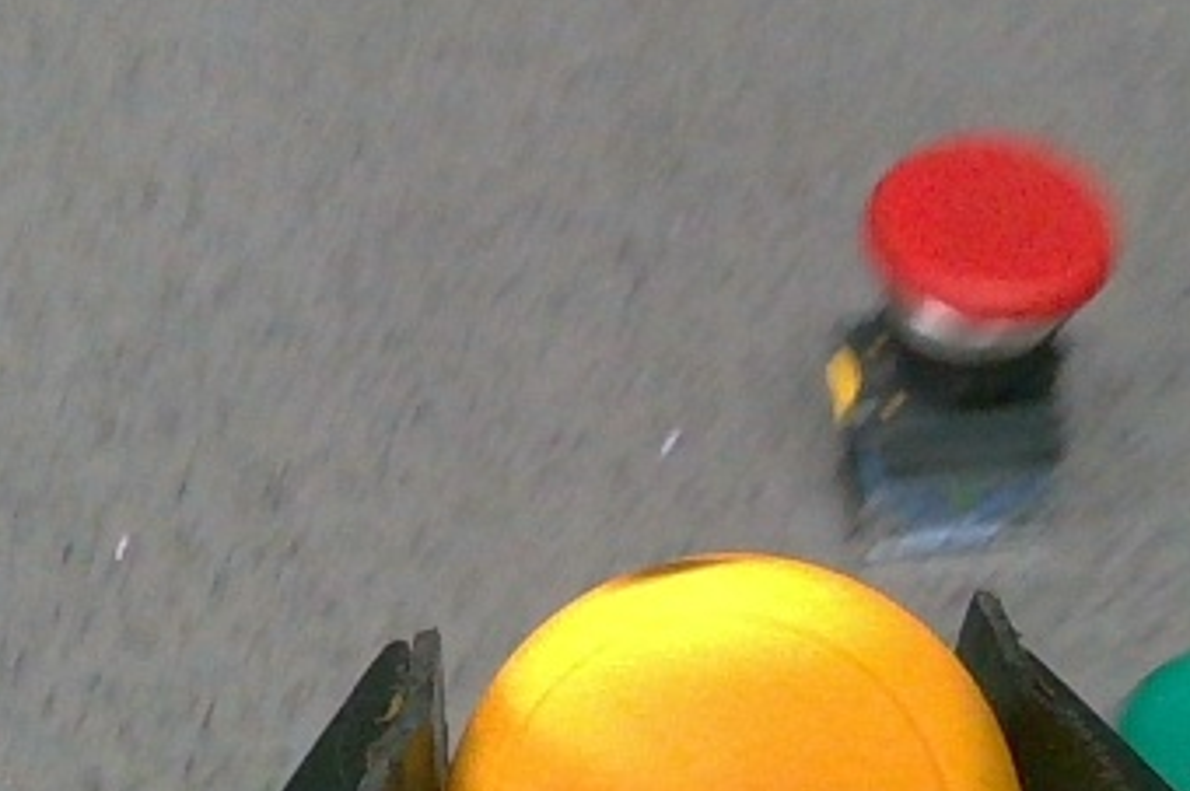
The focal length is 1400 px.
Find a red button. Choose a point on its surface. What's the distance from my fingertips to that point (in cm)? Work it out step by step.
Where the fingertips would meet: pixel (670, 665), depth: about 10.2 cm
Red button: pixel (988, 225), depth: about 21.5 cm
Ahead = object depth - fingertip depth = 21.5 - 10.2 = 11.3 cm
Right of the fingertips: about 5.9 cm
Down from the fingertips: about -4.4 cm
Total distance = sqrt(ahead^2 + right^2 + down^2) = sqrt(11.3^2 + 5.9^2 + (-4.4)^2) = 13.5 cm
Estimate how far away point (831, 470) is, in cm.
28.0
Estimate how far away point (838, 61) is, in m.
0.36
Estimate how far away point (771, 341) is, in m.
0.30
